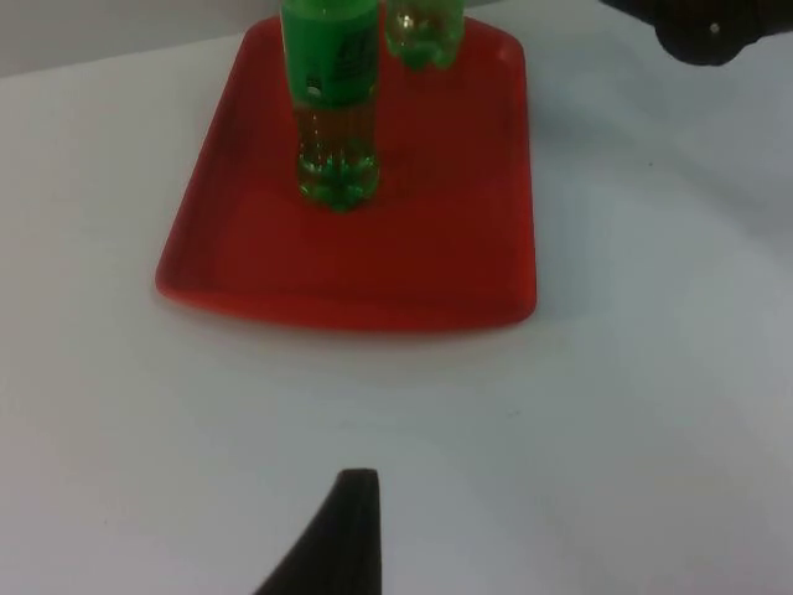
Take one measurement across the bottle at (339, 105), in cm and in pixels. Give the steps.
Actual span ≈ 5.4 cm
Edge pixels: (293, 105), (374, 105)
Span in pixels = 374 − 293 = 81 px
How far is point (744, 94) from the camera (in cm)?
68.7
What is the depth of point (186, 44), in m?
0.711
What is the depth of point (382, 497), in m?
0.423
